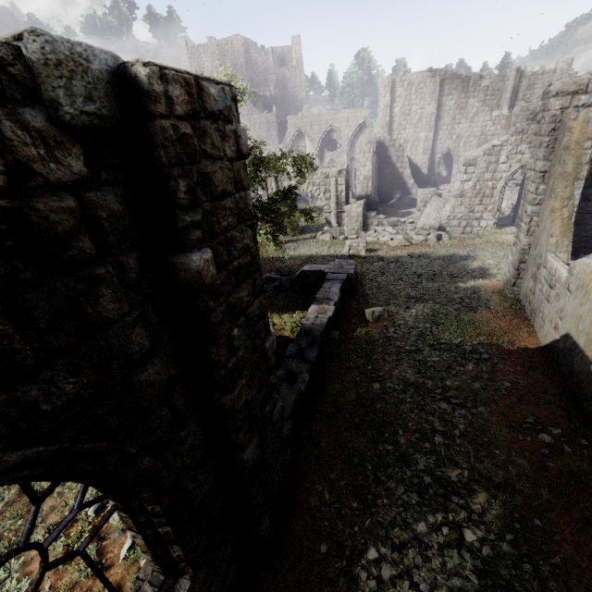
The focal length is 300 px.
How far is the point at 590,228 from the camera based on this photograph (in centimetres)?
1035

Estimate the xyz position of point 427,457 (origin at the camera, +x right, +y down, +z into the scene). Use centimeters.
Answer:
(276, 338, 620)

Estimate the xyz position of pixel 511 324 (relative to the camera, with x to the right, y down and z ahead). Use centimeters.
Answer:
(748, 98, 1030)

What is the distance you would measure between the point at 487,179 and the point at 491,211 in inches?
79.0

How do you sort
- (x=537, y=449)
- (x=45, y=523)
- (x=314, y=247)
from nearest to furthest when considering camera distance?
1. (x=45, y=523)
2. (x=537, y=449)
3. (x=314, y=247)

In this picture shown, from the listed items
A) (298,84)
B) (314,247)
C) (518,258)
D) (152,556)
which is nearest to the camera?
(152,556)

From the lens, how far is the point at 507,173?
1773 centimetres

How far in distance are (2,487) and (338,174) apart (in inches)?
849

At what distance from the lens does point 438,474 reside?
5840 millimetres

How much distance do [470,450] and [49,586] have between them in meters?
7.89

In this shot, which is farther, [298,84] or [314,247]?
[298,84]

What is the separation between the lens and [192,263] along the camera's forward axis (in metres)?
2.57

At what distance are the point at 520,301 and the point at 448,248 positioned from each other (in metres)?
7.17

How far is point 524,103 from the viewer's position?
30.8 meters

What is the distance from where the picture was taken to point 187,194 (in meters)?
2.46

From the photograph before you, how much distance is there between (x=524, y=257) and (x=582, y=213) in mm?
2133

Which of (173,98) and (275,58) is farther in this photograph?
(275,58)

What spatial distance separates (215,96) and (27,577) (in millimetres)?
7648

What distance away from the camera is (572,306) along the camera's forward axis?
7609mm

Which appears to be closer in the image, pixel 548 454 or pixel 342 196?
pixel 548 454

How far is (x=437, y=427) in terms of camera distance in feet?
22.3

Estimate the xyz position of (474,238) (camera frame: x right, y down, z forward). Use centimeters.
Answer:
(1185, -383, 1959)

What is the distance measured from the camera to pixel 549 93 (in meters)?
9.52
